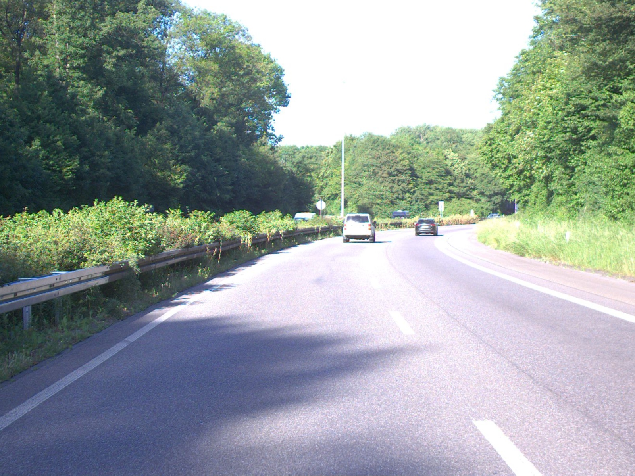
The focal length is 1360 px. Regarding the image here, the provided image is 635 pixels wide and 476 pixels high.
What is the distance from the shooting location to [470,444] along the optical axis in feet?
30.5

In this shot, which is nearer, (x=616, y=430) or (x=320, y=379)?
(x=616, y=430)

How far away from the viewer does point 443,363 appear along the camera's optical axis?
47.1 ft

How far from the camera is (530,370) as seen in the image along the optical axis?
13805mm

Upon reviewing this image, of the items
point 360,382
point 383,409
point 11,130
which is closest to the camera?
point 383,409

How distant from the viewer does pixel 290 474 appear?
8.14m

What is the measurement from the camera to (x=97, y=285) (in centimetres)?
1955

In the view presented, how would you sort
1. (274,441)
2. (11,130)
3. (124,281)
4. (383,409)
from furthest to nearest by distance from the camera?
1. (11,130)
2. (124,281)
3. (383,409)
4. (274,441)

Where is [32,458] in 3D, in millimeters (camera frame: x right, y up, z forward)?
(-1786, -1374, 8529)

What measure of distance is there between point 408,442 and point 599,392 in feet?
11.0

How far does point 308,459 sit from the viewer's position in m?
8.49

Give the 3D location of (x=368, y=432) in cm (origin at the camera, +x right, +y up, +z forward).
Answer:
(36, -138, 968)

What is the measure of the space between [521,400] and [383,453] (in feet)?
9.24

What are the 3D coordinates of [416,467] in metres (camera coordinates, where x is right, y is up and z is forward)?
(0.61, -1.40, 8.38)

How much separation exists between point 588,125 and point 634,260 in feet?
101

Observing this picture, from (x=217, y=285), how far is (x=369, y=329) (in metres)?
10.9

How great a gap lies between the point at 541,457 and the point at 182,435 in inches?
97.7

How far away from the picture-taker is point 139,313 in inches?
820

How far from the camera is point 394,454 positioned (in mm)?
8831

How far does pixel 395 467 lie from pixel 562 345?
8.52m

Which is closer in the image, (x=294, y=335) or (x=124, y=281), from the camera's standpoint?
(x=294, y=335)

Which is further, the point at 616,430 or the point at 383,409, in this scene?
the point at 383,409

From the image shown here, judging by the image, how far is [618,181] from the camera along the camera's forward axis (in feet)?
186
